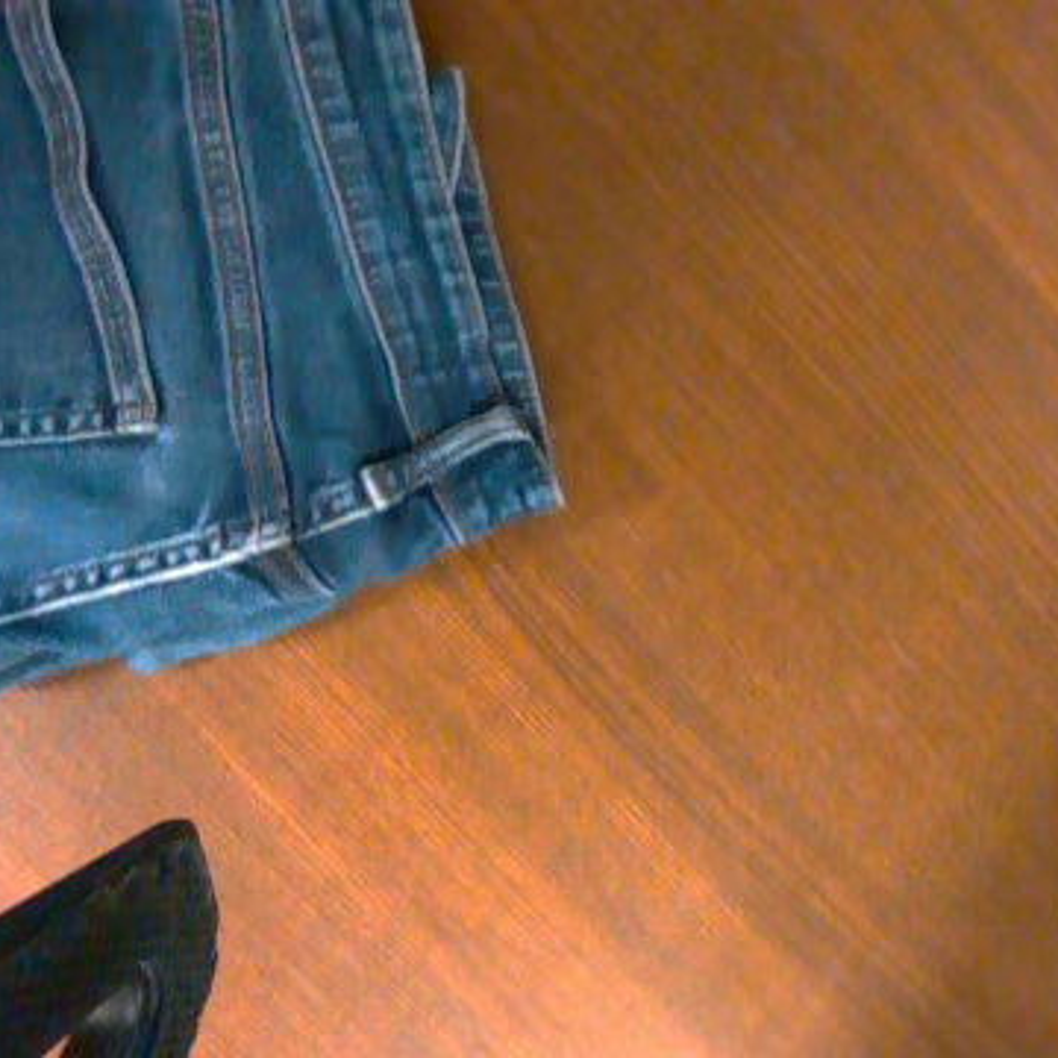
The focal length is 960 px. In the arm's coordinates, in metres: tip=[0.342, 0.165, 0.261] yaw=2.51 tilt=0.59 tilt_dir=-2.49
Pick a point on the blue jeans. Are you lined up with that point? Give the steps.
Blue jeans: pixel (157, 333)
Where the gripper would land: (514, 695)
Offset right in the image ≈ -0.116 m
Offset up in the image ≈ 0.116 m
Image right, in the arm's axes = (cos(yaw), sin(yaw)) = (cos(2.51), sin(2.51)) = (-0.807, 0.590)
Image up, in the arm's axes = (-sin(yaw), cos(yaw)) = (-0.590, -0.807)
Move = offset right · image right + offset up · image up = -0.116 · (-0.807, 0.590) + 0.116 · (-0.590, -0.807) = (0.025, -0.162) m
New position = tip + move = (0.342, 0.165) + (0.025, -0.162) = (0.367, 0.003) m
Length of the move = √(0.025² + (-0.162)²) = 0.164 m
Lined up (within 0.02 m)? 0.164 ≥ 0.02, so no
